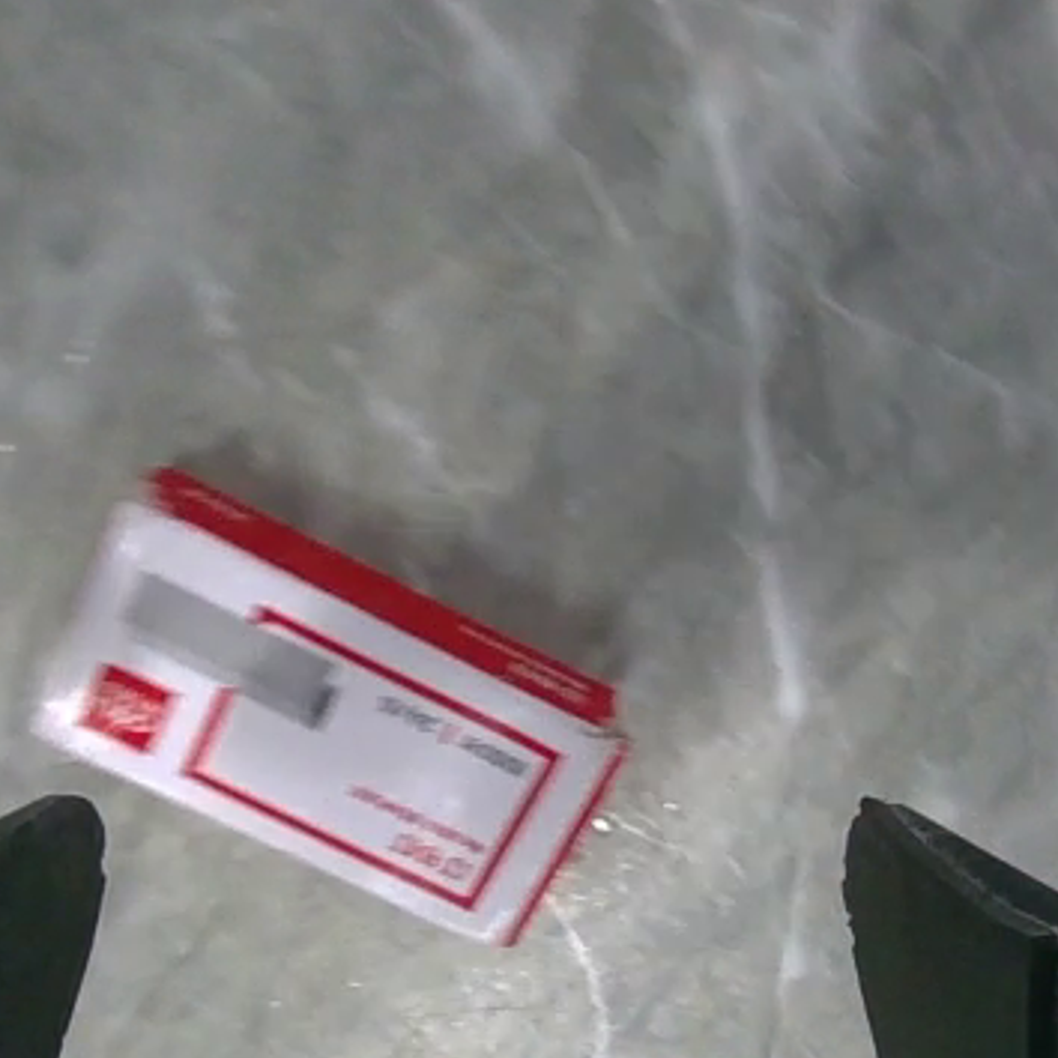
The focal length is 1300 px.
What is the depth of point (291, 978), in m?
0.202
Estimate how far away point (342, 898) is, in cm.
19.6
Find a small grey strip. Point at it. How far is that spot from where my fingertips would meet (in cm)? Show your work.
Where the fingertips would meet: at (469, 841), depth ≈ 14.9 cm
Small grey strip: at (279, 670), depth ≈ 16.7 cm
Forward = object depth − fingertip depth = 16.7 − 14.9 = 1.8 cm
Right of the fingertips ≈ -2.5 cm
Down from the fingertips ≈ -2.0 cm
Distance = √(forward² + right² + down²) = √(1.8² + (-2.5)² + (-2.0)²) = 3.7 cm
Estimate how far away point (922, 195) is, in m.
0.155
